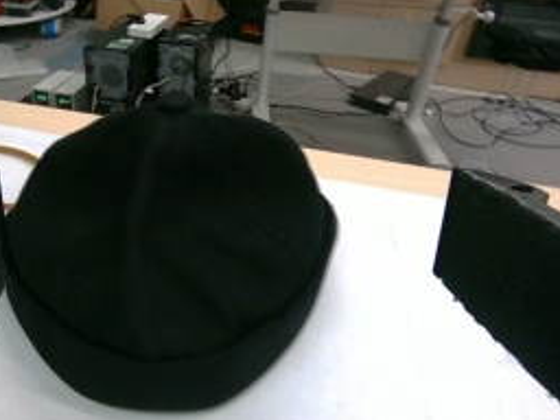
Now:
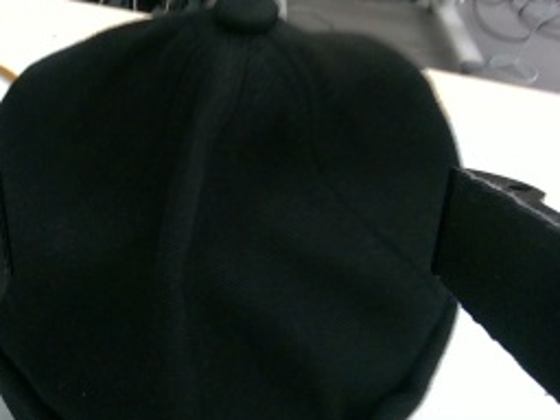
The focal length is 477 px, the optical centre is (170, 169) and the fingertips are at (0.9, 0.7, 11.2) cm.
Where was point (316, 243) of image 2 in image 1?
[224, 232]
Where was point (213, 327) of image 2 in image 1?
[160, 273]
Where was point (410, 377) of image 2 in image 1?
[284, 310]
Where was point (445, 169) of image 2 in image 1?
[307, 193]
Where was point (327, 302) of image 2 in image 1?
[231, 265]
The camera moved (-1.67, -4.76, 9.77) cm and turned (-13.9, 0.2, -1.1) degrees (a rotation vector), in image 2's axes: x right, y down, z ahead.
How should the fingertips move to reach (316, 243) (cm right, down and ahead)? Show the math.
In image 1: (224, 232)
Lens distortion: small
Corrected for the turn = (224, 232) rotated by (13.9, -0.2, 1.1) degrees = (222, 117)
Shift in y = 117 - 243 = -126 px
Pixels from centre = 117 - 169 = -52 px
Depth = (focal length × move down - pixels from centre × move ahead) / shift = (477 × (-4.76) - (-52) × 9.77) / (-126) = (-2270.52 - (-508.04)) / (-126) = -1762.48 / (-126) = 14.0 cm
Right of the camera = (x - centre x) × depth / focal length = (316 - 170) × 14.0 / 477 = 4.3 cm
Down from the camera = (y - centre y) × depth / focal length = (243 - 169) × 14.0 / 477 = 2.2 cm
Offset = (right, down, depth) - fingertips = (4.3, 2.2, 14.0) - (0.9, 0.7, 11.2) = (3.4, 1.5, 2.8) cm
Is that point where the fingertips would close? no
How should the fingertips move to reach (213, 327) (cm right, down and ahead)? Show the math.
In image 1: (160, 273)
Lens distortion: small
Corrected for the turn = (160, 273) rotated by (13.9, -0.2, 1.1) degrees = (158, 155)
Shift in y = 155 - 327 = -172 px
Pixels from centre = 155 - 169 = -14 px
Depth = (focal length × move down - pixels from centre × move ahead) / shift = (477 × (-4.76) - (-14) × 9.77) / (-172) = (-2270.52 - (-136.78)) / (-172) = -2133.74 / (-172) = 12.4 cm
Right of the camera = (x - centre x) × depth / focal length = (213 - 170) × 12.4 / 477 = 1.1 cm
Down from the camera = (y - centre y) × depth / focal length = (327 - 169) × 12.4 / 477 = 4.1 cm
Offset = (right, down, depth) - fingertips = (1.1, 4.1, 12.4) - (0.9, 0.7, 11.2) = (0.2, 3.4, 1.2) cm
Is that point where the fingertips would close? no
